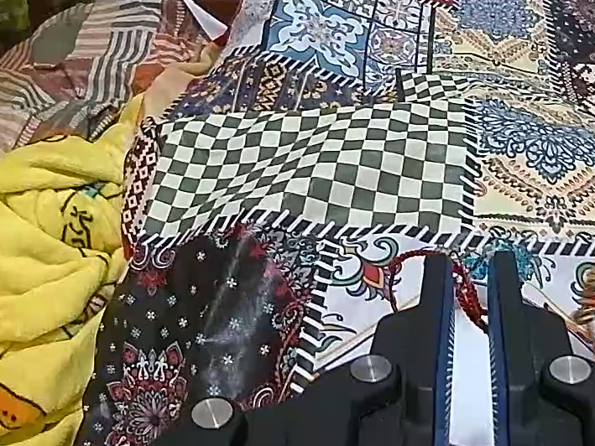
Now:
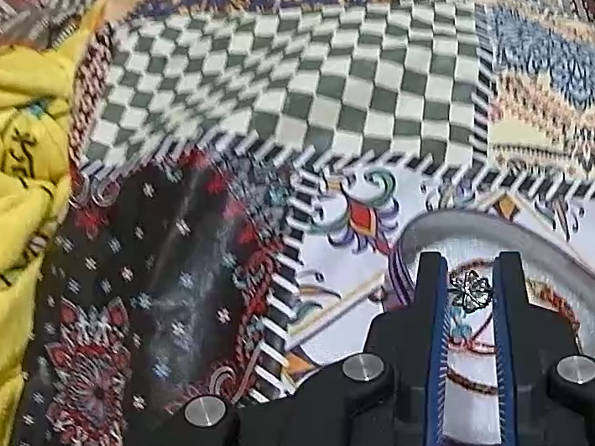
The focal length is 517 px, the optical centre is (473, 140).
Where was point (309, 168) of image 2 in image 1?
[330, 237]
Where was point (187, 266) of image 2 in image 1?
[235, 313]
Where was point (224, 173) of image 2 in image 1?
[263, 242]
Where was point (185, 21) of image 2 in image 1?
[221, 119]
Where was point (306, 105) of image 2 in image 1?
[326, 188]
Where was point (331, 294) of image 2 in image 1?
[348, 331]
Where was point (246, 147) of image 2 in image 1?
[280, 222]
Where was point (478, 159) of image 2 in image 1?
[466, 227]
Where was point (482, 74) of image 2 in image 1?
[469, 158]
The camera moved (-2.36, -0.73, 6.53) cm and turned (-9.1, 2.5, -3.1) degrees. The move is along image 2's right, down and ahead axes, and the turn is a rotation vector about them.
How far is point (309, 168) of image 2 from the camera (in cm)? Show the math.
In image 1: (330, 237)
Lens distortion: too large to triangulate
Estimated depth ~ 24.2 cm
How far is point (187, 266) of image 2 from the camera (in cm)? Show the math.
In image 1: (235, 313)
Lens distortion: too large to triangulate
Estimated depth ~ 19.9 cm
